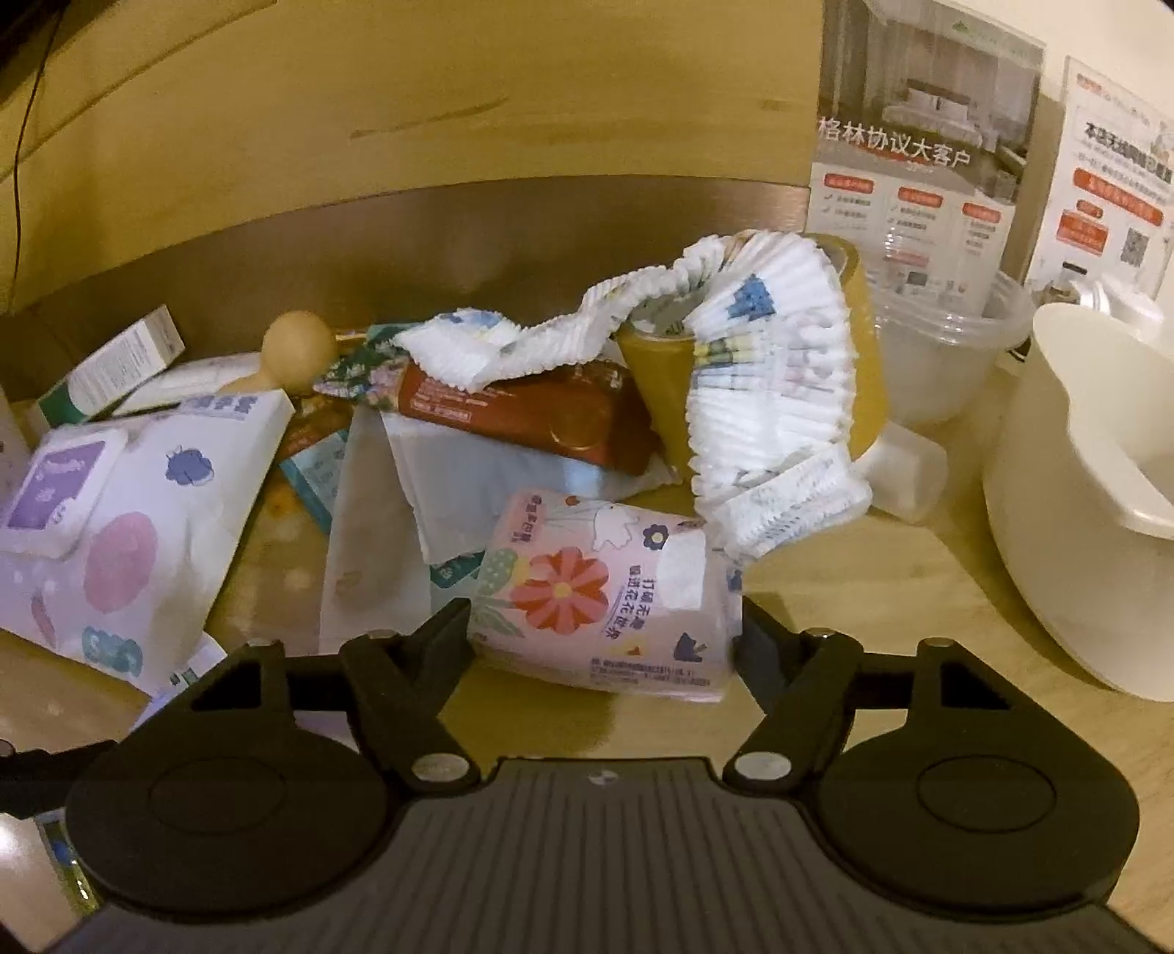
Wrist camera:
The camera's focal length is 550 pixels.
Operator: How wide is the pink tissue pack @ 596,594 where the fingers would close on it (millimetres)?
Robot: 64 mm wide.
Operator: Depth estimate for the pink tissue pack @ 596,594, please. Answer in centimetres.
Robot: That's 12.7 cm.
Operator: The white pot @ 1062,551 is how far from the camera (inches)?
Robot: Maybe 4.8 in.
